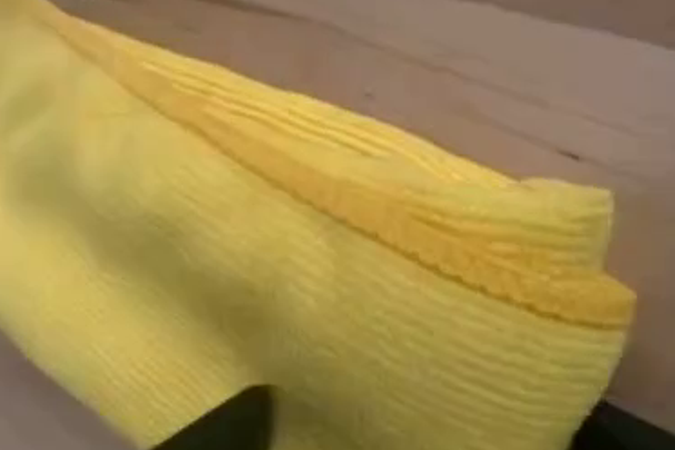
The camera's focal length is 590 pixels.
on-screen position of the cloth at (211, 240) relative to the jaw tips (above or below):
above
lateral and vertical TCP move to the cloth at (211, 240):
3.9 cm to the left, then 2.7 cm up
